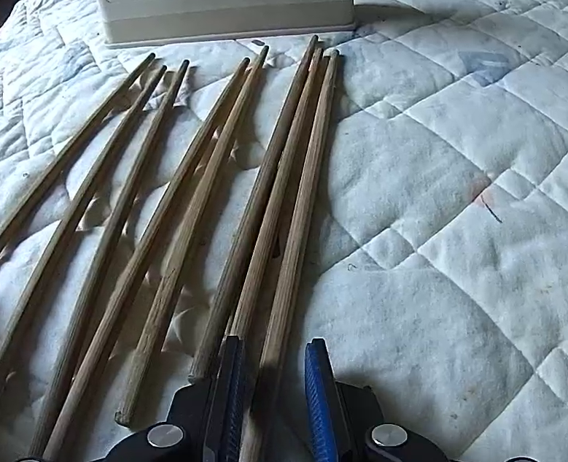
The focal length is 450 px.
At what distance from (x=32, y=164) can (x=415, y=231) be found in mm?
197

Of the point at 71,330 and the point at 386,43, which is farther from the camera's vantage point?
the point at 386,43

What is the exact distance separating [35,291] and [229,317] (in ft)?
0.26

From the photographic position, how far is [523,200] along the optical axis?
0.589ft

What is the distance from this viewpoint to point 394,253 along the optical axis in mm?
165

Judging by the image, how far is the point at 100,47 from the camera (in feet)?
1.04

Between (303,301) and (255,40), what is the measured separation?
212 mm

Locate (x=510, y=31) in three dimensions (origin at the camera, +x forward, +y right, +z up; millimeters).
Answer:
(303, 183, 160)

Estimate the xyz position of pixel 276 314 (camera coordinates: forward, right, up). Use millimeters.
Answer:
(143, -2, -27)

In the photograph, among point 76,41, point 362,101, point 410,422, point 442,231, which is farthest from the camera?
point 76,41

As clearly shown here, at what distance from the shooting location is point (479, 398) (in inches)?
4.87

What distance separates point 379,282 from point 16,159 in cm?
20.7

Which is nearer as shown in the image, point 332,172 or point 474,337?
point 474,337

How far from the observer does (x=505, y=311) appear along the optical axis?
0.14 metres

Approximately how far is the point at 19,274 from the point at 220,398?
125 millimetres

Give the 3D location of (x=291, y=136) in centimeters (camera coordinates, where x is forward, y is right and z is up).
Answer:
(20.7, 0.4, 4.4)

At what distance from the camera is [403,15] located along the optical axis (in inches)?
12.60

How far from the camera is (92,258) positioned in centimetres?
16.9

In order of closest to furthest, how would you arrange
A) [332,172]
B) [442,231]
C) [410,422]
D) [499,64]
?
[410,422], [442,231], [332,172], [499,64]

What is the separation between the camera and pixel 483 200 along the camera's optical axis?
0.592ft

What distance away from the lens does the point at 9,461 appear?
0.11 m

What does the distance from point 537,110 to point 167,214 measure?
215mm

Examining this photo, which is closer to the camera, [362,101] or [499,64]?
[362,101]
